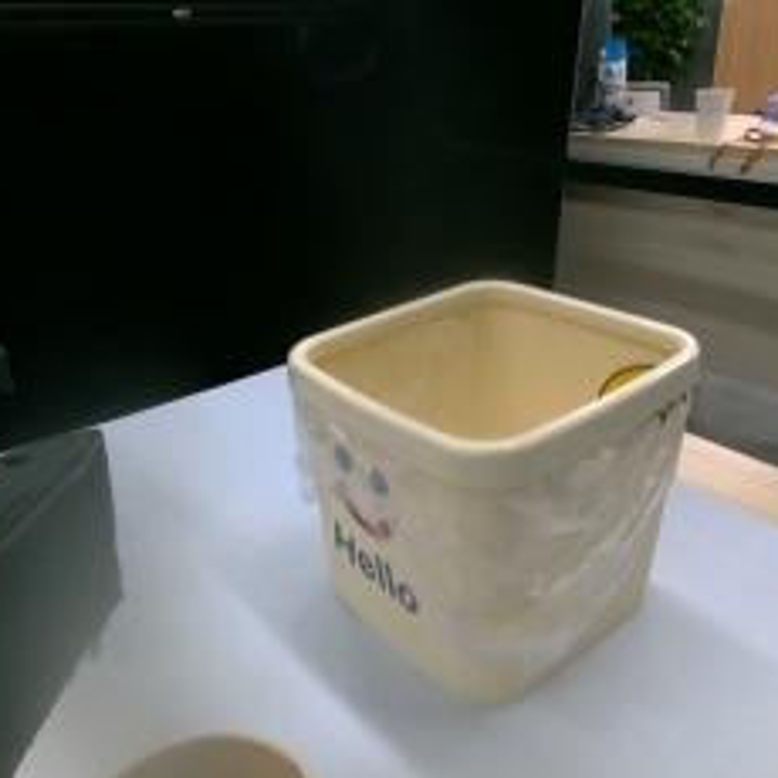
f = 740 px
Which way should the camera turn, left or right, for the cup to leave the frame before whatever is at the centre of the current view does?
Answer:
Left.
In a per-half count of items, which half's total, right or left, does the cup add to?
Answer:
Right.
